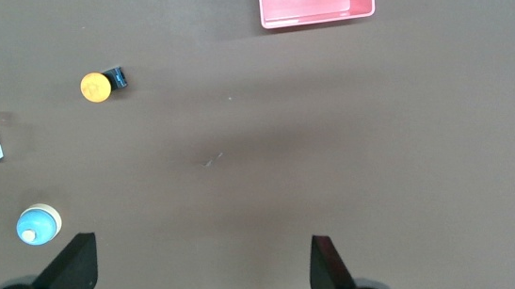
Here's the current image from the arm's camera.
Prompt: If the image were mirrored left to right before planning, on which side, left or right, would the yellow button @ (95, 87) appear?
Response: right

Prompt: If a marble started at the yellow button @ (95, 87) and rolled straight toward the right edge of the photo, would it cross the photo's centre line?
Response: yes

